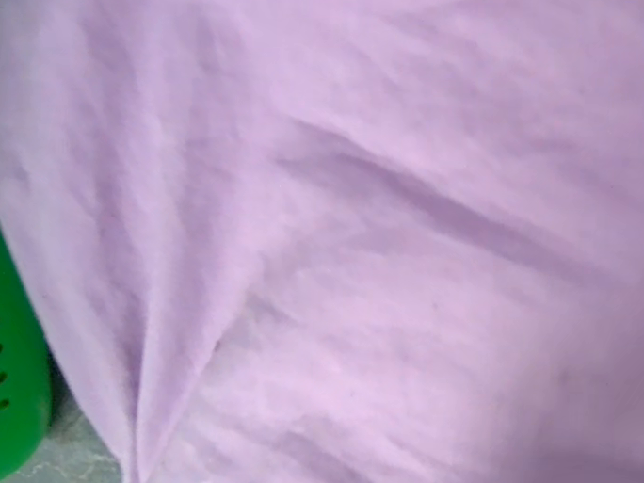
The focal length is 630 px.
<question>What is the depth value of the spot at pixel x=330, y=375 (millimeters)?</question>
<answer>121 mm</answer>
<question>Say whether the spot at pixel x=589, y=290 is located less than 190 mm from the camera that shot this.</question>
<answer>Yes</answer>
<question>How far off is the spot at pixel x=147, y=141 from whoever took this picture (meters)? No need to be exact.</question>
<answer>0.14 m</answer>
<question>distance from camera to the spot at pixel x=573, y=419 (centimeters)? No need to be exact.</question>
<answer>10 cm</answer>
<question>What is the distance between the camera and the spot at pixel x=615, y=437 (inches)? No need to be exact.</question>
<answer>4 in</answer>
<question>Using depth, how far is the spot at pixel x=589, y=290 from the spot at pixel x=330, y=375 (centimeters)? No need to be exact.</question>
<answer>5 cm</answer>
